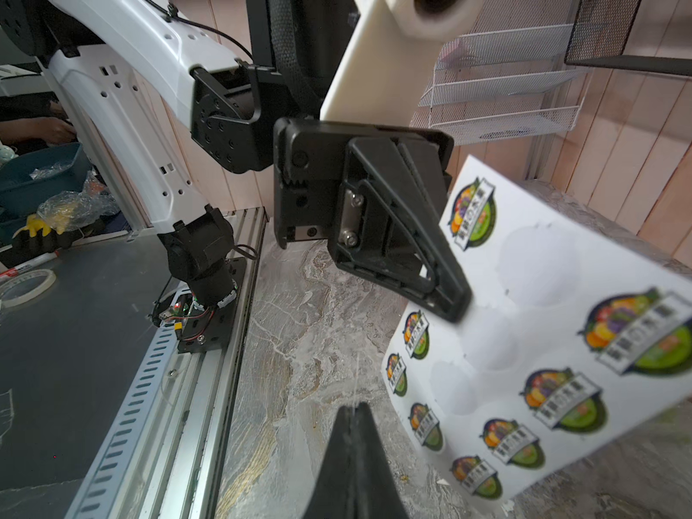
**Give the depth of the point at (489,284) relative to the camera. Give it in mm.**
93 millimetres

**what depth is the point at (153,493) at
Give it in mm.**
299 millimetres

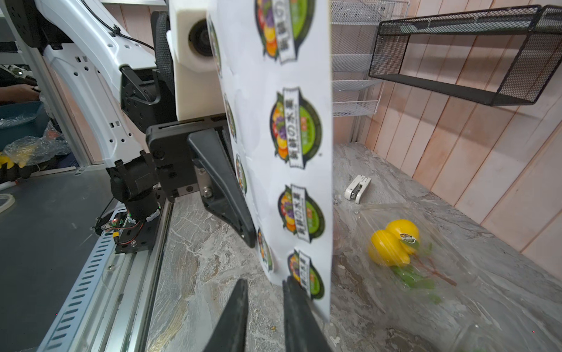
**Give the depth of the point at (464,106) relative to the camera. Give it in mm.**
548 millimetres

**what depth is the point at (244,42) at
Give it in mm.**
67 millimetres

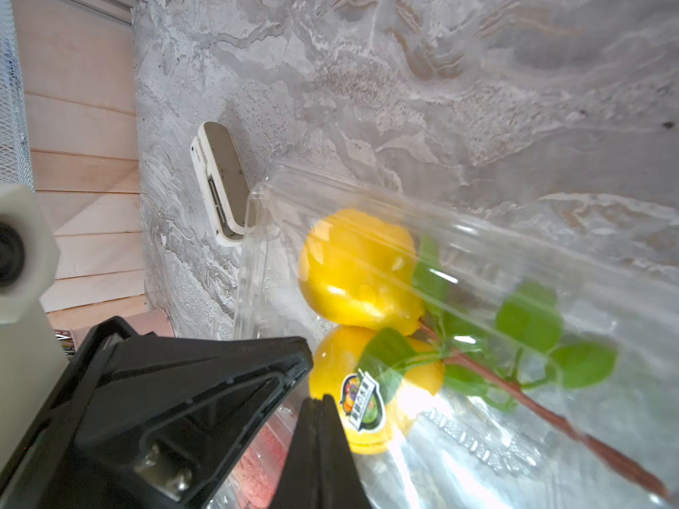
**Give the depth of the point at (165,414) relative to the camera. Give it in mm.**
83 millimetres

**what depth is the point at (607,82) at
Give it in mm.**
113 millimetres

